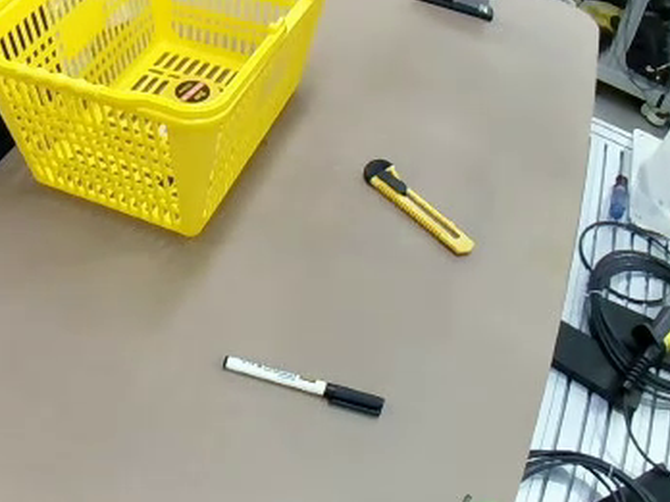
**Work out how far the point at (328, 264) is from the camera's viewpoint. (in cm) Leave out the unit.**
65.8

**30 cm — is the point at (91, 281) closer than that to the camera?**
no

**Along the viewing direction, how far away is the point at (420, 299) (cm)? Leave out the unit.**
64.9

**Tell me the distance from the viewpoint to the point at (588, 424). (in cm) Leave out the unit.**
75.8

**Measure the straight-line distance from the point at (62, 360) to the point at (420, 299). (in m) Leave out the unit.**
0.328

